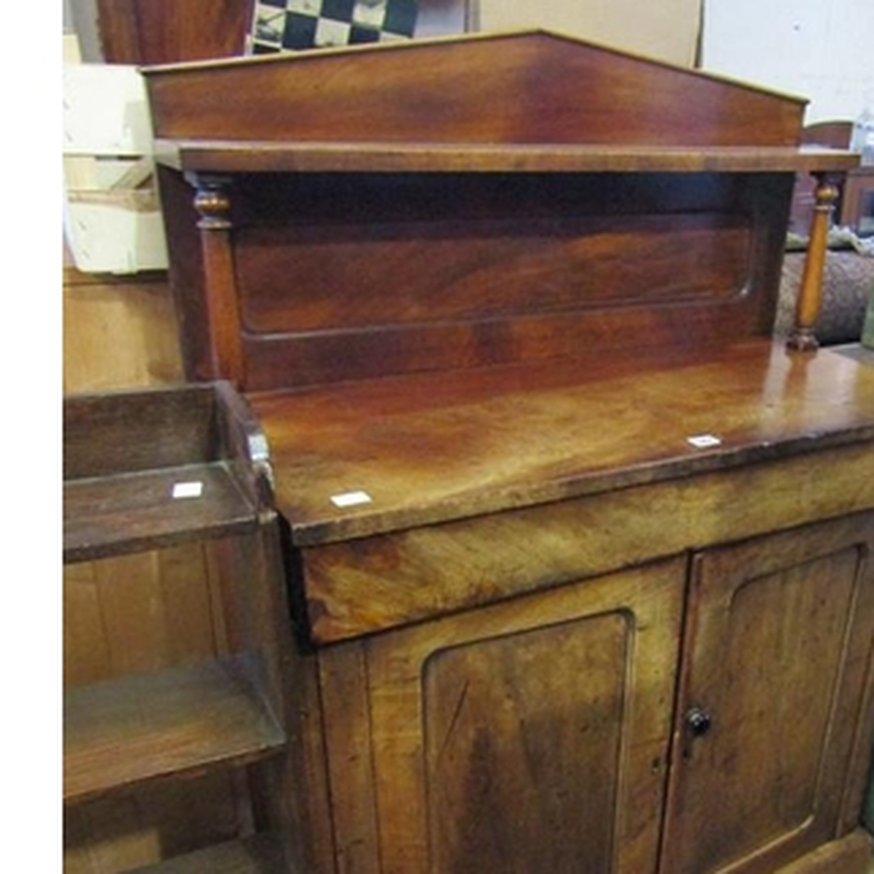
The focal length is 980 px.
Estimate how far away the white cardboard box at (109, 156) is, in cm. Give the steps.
Endpoints: (113, 64), (115, 276)
True size ≈ 28.6 cm
Apparent size = √((115 - 113)² + (276 - 64)²) = 212 px
Depth = focal length × true size / apparent size = 980 × 28.6 / 212 = 132.2 cm
